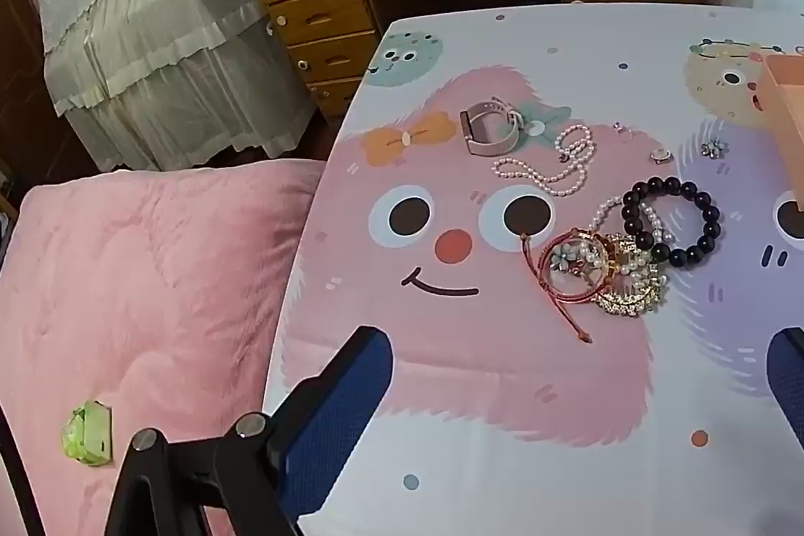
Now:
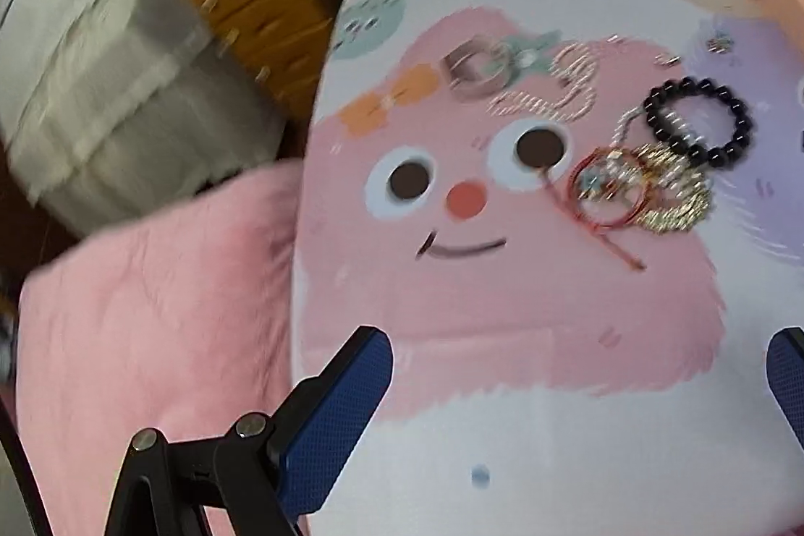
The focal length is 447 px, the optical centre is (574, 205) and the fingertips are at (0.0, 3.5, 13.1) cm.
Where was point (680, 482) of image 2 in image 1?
[579, 527]
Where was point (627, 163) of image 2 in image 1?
[596, 247]
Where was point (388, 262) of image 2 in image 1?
[376, 282]
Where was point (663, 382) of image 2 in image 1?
[584, 441]
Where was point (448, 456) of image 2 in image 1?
[387, 459]
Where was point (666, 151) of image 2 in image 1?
[632, 244]
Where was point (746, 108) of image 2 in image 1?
[718, 217]
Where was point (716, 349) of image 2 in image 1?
[636, 424]
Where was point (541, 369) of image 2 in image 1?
[483, 406]
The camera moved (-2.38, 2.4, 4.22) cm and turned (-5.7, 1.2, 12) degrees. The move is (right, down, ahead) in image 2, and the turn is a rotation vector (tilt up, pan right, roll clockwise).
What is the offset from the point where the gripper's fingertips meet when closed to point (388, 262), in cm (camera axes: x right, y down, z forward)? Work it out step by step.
Same point in image 1: (376, 282)
Lens distortion: too large to triangulate
Estimated depth ~ 32.0 cm
Right of the camera ~ -14.2 cm
Down from the camera ~ 4.4 cm
Offset = (right, down, depth) - fingertips = (-14.2, 4.4, 32.0) - (0.0, 3.5, 13.1) = (-14.2, 0.9, 18.9) cm
Is that point where the fingertips would close? no
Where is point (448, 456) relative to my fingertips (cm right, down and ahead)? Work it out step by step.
Same point in image 1: (387, 459)
Lens distortion: too large to triangulate
Estimated depth ~ 25.1 cm
Right of the camera ~ -8.3 cm
Down from the camera ~ 16.4 cm
Offset = (right, down, depth) - fingertips = (-8.3, 16.4, 25.1) - (0.0, 3.5, 13.1) = (-8.3, 12.9, 12.0) cm
Is that point where the fingertips would close? no
